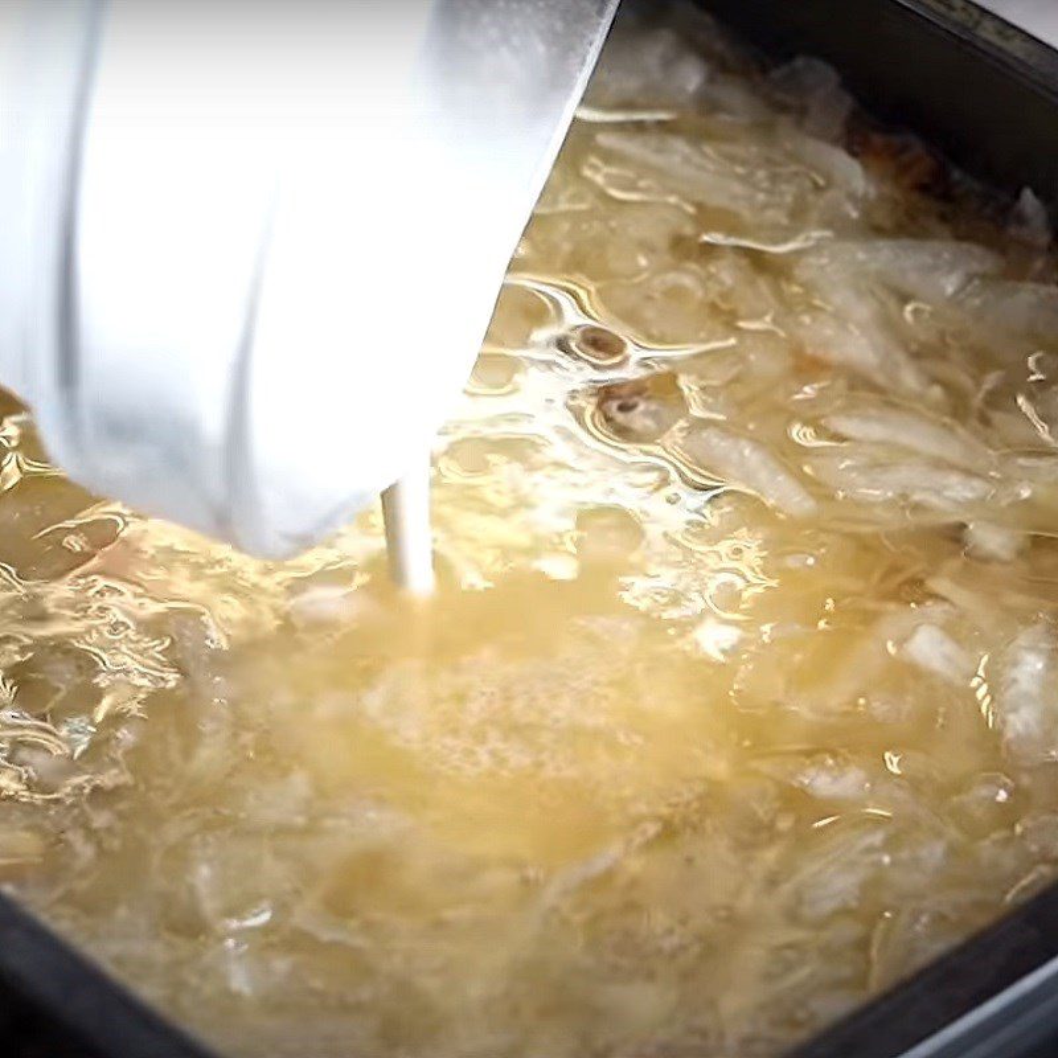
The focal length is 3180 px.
What does the shredded daikon strip at (898, 482) measure across? (Unit: centimetres) Reply in plain English. Around 1.0 centimeters, I'd say.
How long is the shredded white radish at (911, 435) please? (Unit: centimetres) Reply in plain English. 4.5 centimeters or so.
I'd like the real length of the shredded daikon strip at (898, 482), please. (Unit: centimetres) Reply in plain English. It measures roughly 4.9 centimeters.
How far should the jaws open to grab the shredded white radish at (911, 435)? (Unit: centimetres) Reply in plain English. Probably around 1.0 centimeters.
